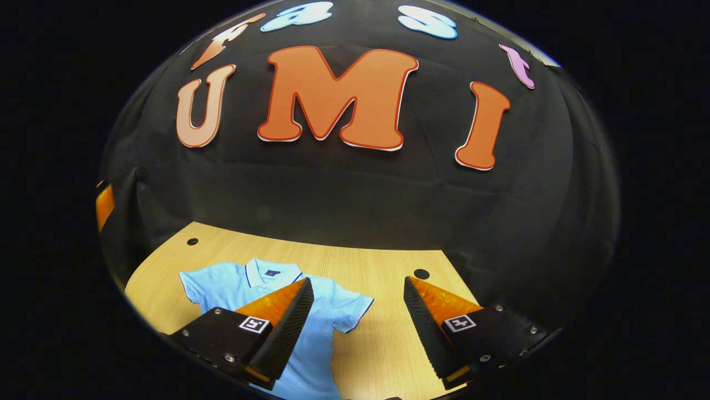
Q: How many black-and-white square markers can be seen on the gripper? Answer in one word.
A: Two
Q: Distance of the cuff at [363, 308] from the lens? Answer in a sentence.
A: It's about 33.5 cm away.
Q: How much farther away does the tabletop at [388, 266] sit than the spot at [258, 135]? Answer in a sentence.
A: The tabletop at [388, 266] is 13.2 cm farther back.
Q: If you stretched a string from the cuff at [363, 308] straight to the tabletop at [388, 266], how long would it be? Tell me briefly.
A: Roughly 18.4 cm in a straight line.
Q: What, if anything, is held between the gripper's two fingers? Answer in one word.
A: Nothing
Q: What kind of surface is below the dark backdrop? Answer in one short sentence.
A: It is a light wood-grain tabletop.
